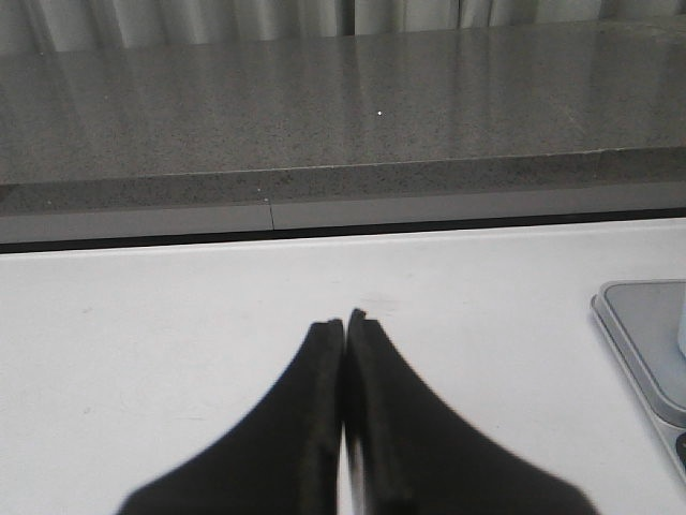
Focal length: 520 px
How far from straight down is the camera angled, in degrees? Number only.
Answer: 54
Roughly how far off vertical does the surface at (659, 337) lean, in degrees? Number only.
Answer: 89
